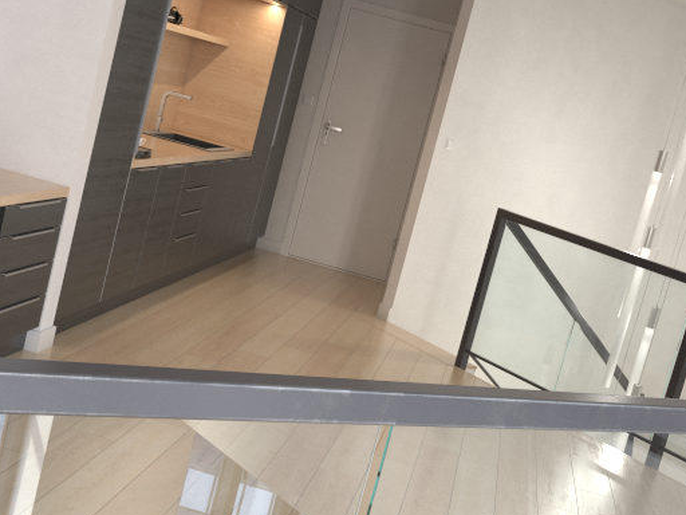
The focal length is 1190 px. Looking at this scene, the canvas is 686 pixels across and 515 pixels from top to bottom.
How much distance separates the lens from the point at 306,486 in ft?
5.33

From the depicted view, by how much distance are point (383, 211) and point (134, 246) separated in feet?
11.8

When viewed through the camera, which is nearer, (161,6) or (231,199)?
(161,6)

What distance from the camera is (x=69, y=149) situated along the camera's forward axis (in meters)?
5.19

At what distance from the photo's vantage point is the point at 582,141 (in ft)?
28.6

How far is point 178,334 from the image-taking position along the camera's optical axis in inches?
247

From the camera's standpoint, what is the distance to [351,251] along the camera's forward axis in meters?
9.70

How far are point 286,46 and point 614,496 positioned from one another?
6933 millimetres

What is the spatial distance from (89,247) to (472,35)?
3.32m

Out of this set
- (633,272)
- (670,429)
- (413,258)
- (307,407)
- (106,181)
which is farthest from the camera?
(413,258)

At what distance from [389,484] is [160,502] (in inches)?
14.6

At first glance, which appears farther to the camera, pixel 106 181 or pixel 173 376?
pixel 106 181

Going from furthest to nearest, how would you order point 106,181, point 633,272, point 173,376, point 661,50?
point 661,50, point 633,272, point 106,181, point 173,376

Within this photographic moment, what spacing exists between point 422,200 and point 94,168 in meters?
3.05

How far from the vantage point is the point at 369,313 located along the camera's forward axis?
8223 mm

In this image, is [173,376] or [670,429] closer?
[173,376]

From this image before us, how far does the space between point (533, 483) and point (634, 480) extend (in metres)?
0.26

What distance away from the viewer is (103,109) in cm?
534

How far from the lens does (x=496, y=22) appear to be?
794 centimetres

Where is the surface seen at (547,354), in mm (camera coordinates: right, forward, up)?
(1161, 6698, -552)

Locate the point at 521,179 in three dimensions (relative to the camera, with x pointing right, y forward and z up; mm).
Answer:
(1281, 8463, 561)

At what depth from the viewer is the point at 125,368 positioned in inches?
56.2

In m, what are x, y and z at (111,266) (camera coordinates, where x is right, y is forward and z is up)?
(-1.17, 6.06, -0.04)
